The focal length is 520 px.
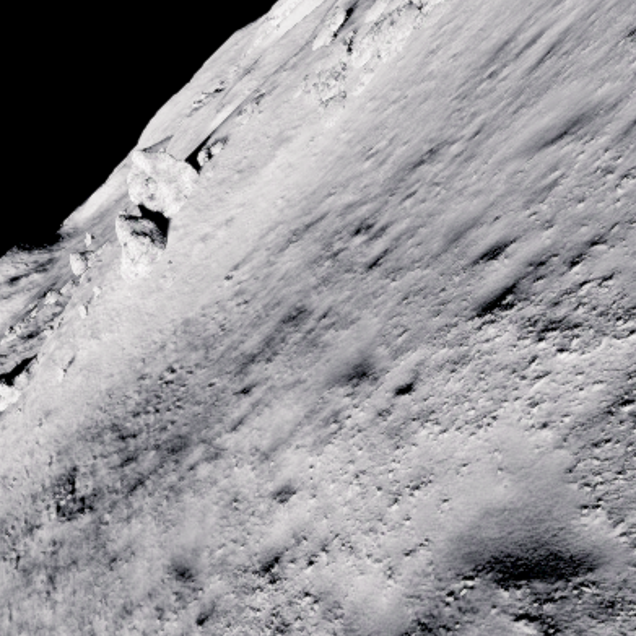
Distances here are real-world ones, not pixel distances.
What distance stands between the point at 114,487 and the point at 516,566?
12.1 metres

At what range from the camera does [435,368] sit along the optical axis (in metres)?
6.27

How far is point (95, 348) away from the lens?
2427 cm

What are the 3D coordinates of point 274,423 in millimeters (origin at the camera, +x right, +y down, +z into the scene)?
(-791, 1855, 8859)

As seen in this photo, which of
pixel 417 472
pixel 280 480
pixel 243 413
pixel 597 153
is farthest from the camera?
pixel 243 413

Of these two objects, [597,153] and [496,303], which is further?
[597,153]

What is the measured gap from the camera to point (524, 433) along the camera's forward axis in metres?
4.71

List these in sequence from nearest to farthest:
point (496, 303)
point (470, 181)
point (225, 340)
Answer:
1. point (496, 303)
2. point (470, 181)
3. point (225, 340)

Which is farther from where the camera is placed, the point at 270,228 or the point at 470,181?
the point at 270,228

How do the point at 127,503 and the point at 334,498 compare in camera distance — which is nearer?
the point at 334,498

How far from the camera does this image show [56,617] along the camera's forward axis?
10322 millimetres

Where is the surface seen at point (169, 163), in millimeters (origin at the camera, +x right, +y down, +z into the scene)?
(-7655, -7748, 26637)

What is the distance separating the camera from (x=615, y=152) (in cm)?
637

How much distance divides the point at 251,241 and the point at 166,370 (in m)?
5.59

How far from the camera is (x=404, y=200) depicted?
11.0 metres

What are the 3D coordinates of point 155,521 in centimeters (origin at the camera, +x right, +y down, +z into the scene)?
(-338, 423, 1007)

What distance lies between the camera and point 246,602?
627 centimetres

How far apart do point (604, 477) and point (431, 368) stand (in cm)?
261

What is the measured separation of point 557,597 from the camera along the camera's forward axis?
11.5 feet

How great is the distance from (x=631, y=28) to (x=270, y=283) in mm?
9094

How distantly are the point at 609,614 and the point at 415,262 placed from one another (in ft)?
20.0

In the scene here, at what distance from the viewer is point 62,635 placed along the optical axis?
953cm

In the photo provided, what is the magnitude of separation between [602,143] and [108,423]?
1626 centimetres
